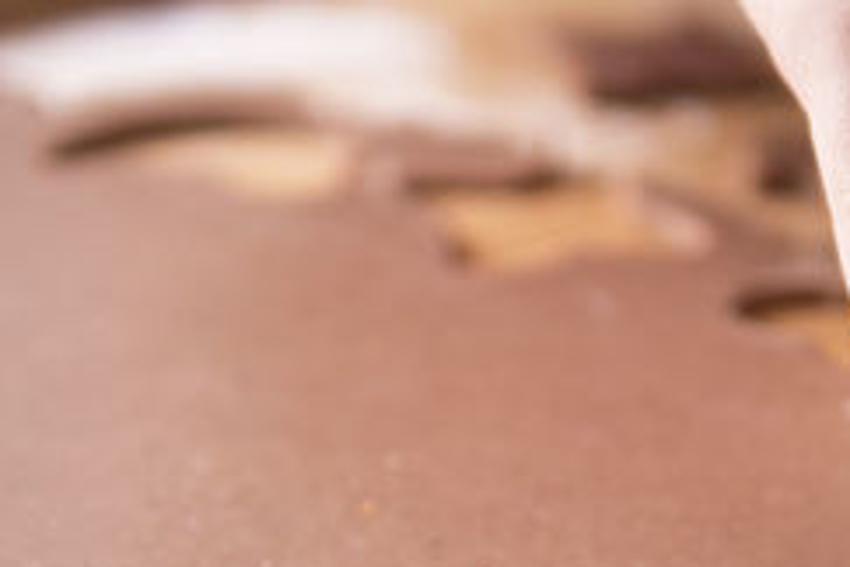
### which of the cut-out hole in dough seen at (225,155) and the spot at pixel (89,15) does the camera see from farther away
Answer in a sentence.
As for the cut-out hole in dough seen at (225,155) and the spot at pixel (89,15), the farther away is the spot at pixel (89,15).

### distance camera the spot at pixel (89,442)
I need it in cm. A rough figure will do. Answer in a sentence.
The spot at pixel (89,442) sits 27 cm from the camera.

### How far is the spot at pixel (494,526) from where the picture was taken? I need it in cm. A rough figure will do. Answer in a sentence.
The depth of the spot at pixel (494,526) is 25 cm.

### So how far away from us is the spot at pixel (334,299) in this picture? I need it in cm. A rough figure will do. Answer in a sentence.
The spot at pixel (334,299) lies at roughly 30 cm from the camera.

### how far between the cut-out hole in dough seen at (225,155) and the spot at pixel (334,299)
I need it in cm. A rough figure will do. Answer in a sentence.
The direct distance between the cut-out hole in dough seen at (225,155) and the spot at pixel (334,299) works out to 7 cm.

